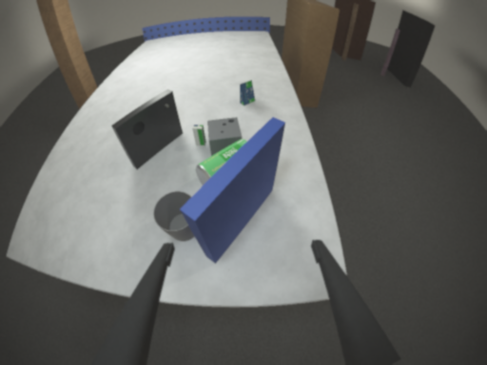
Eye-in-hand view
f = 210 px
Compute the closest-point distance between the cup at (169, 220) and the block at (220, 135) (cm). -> 13.4 centimetres
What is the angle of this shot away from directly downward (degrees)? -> 36 deg
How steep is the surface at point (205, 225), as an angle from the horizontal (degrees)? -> 90 deg
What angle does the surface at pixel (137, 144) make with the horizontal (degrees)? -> 90 deg
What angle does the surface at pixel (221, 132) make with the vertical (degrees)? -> 90 deg
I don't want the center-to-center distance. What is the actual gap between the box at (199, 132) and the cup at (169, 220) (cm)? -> 17.0 centimetres
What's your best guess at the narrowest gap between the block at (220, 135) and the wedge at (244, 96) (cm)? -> 12.9 centimetres
